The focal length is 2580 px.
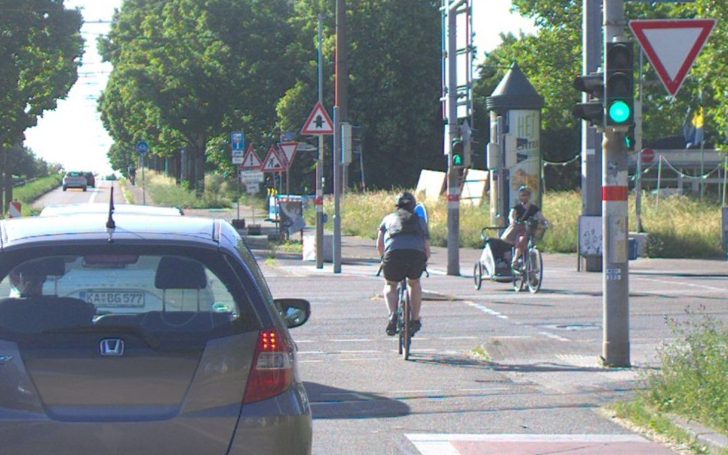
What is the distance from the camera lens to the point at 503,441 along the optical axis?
17314 millimetres

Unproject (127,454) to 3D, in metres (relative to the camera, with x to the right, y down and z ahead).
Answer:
(-0.92, 0.88, 10.04)

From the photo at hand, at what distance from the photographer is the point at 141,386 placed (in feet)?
33.2

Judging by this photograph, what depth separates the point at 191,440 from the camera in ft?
33.1

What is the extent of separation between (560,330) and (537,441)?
49.1 ft

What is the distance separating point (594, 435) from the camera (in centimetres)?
1804

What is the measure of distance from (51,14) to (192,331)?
65194mm

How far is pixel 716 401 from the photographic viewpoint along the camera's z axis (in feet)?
58.1

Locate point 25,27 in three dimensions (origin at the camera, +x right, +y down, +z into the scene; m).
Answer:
(-9.97, -5.85, 75.73)

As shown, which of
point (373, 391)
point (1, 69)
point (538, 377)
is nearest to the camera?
point (373, 391)

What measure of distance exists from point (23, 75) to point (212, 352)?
66428mm

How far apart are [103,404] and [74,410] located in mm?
146

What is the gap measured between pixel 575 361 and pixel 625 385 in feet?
12.0

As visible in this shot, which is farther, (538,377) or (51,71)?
(51,71)

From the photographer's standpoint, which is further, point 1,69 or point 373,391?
point 1,69

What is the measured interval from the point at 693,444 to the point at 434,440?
1.72m

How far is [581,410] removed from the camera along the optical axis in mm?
20235

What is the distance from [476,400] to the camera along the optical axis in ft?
69.8

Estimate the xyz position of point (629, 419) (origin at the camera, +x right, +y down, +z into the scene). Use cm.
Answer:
(197, 141, 1930)

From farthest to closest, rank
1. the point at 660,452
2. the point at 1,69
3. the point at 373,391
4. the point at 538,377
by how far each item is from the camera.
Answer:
the point at 1,69, the point at 538,377, the point at 373,391, the point at 660,452

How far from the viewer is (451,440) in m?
17.4

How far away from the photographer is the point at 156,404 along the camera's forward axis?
10134 mm
